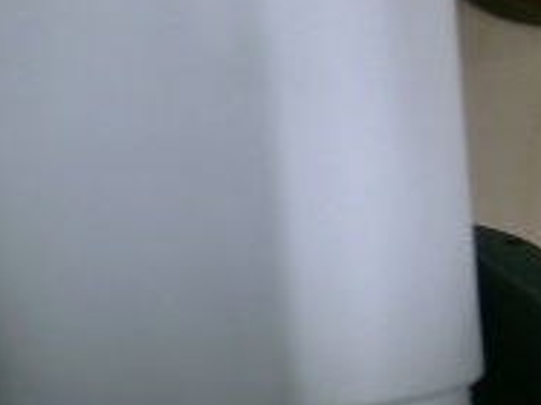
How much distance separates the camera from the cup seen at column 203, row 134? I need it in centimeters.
6 cm

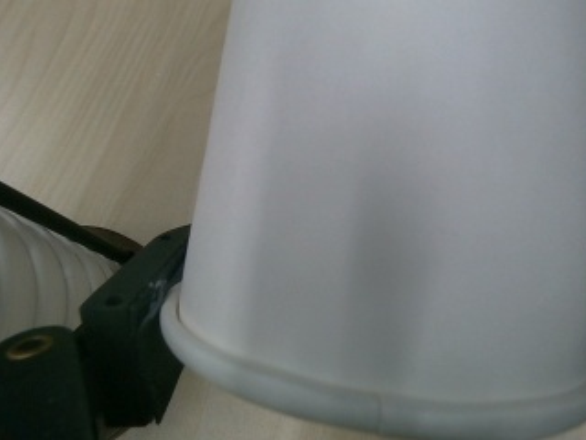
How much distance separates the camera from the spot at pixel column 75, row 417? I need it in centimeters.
5 cm

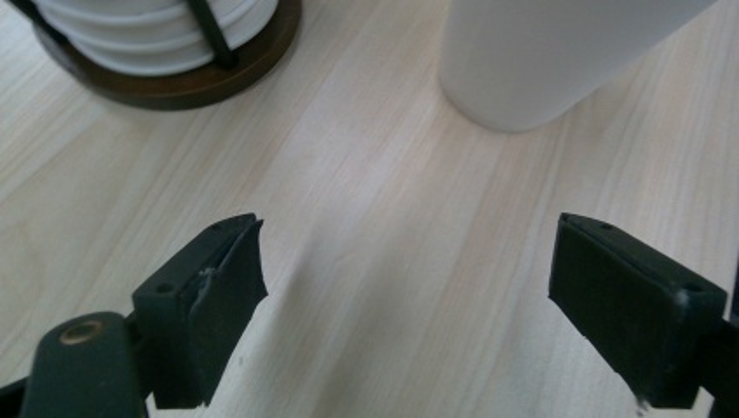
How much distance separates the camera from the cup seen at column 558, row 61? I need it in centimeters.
12 cm

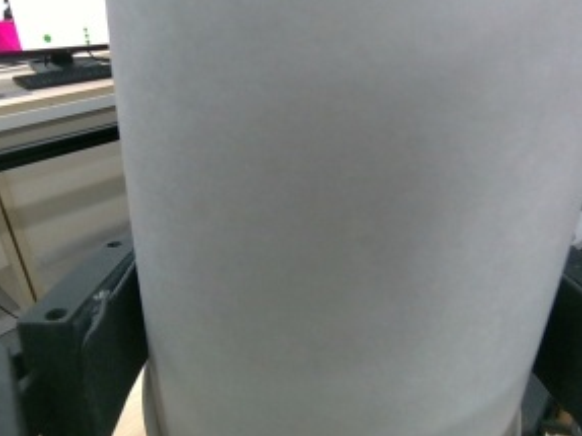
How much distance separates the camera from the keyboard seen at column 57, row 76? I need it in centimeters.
147 cm

